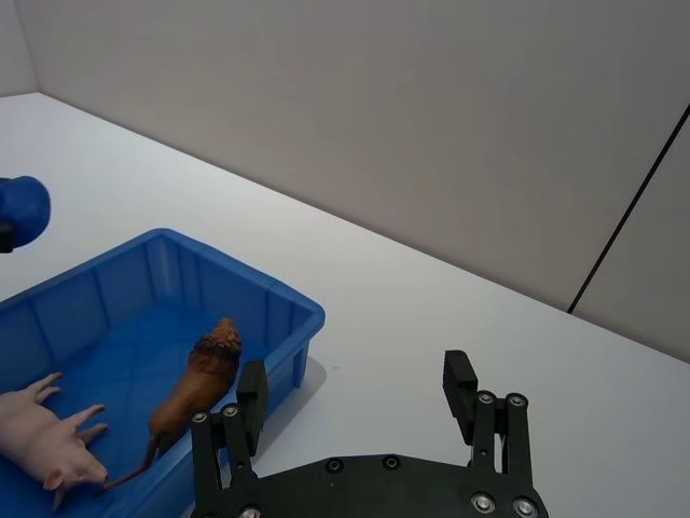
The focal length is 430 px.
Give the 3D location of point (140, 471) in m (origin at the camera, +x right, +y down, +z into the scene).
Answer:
(-0.129, 0.135, 0.268)

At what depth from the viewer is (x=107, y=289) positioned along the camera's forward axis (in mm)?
338

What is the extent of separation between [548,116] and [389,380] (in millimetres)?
284

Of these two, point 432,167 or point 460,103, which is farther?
point 432,167

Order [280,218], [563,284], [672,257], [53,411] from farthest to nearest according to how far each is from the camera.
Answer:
[280,218] > [563,284] > [672,257] > [53,411]

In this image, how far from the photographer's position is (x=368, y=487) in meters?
0.108

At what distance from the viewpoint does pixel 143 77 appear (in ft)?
2.116

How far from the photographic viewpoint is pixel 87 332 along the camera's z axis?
1.103 ft

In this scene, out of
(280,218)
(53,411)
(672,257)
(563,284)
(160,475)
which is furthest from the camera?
(280,218)

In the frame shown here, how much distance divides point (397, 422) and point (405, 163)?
0.290 metres

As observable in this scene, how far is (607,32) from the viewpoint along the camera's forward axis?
1.135 feet

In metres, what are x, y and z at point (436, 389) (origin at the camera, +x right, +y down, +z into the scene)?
(0.079, 0.110, 0.359)

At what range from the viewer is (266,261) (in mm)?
472

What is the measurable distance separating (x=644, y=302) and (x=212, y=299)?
0.421 m

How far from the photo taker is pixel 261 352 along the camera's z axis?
1.185 ft

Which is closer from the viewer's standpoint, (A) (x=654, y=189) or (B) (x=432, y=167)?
(A) (x=654, y=189)

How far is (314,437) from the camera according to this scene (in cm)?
31.0

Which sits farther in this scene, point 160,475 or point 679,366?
point 679,366

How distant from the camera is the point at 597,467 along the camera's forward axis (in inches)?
12.47

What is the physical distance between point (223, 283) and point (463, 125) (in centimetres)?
28.7

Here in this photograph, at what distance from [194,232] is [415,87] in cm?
29.7

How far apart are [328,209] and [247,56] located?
0.219 metres

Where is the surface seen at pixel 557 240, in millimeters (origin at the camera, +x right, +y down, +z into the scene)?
(225, -20, 442)
